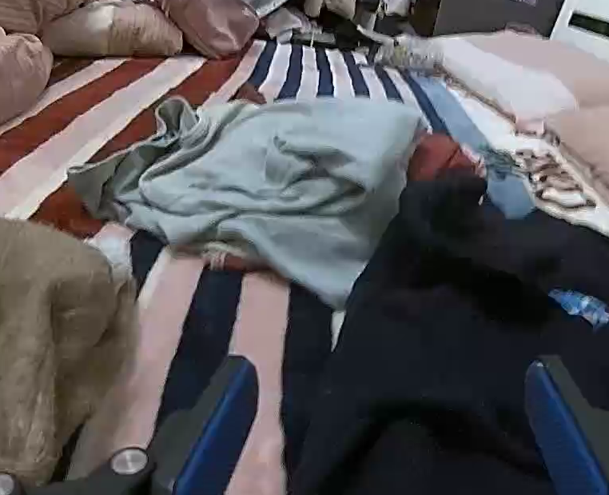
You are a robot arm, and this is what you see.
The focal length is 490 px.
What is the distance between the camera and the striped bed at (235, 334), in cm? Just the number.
31.4

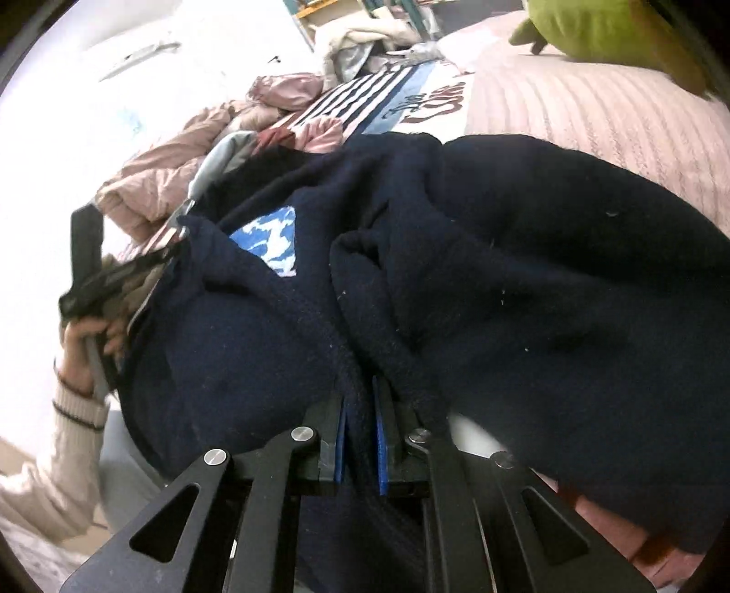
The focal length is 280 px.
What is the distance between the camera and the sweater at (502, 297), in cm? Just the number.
12.0

